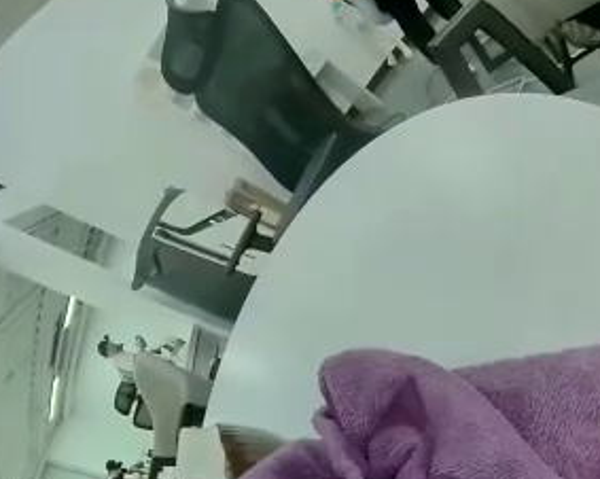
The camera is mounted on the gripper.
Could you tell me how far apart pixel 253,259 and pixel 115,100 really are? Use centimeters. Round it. 209
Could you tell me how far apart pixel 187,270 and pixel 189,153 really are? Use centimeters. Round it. 143
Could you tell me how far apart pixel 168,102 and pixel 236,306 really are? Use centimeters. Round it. 198
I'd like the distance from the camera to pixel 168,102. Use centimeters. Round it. 290
